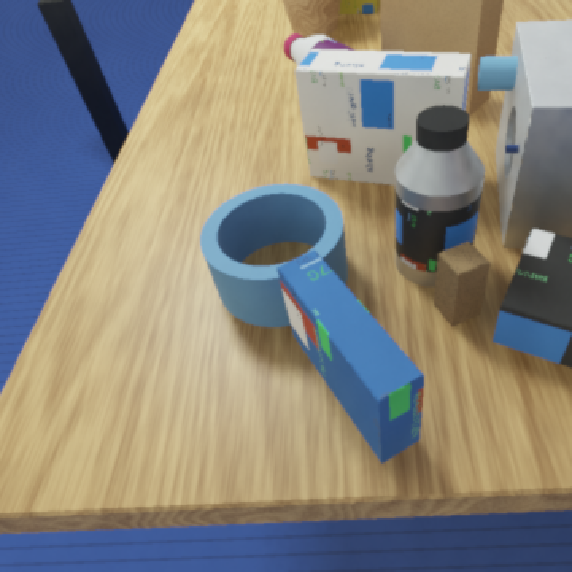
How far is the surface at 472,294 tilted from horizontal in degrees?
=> 90 deg
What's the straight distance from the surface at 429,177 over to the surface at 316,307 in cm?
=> 10.5 centimeters
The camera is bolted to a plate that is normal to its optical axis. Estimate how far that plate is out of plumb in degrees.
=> 46 deg
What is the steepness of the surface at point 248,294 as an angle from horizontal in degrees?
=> 90 deg
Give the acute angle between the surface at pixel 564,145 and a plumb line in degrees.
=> 0 deg
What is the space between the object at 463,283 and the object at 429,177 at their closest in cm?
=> 1.0 centimeters
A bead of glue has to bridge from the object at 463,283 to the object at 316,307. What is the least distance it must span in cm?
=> 6.5 centimeters
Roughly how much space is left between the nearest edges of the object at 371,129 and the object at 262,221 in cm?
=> 7.5 centimeters
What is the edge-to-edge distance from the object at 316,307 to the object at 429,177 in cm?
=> 6.7 centimeters
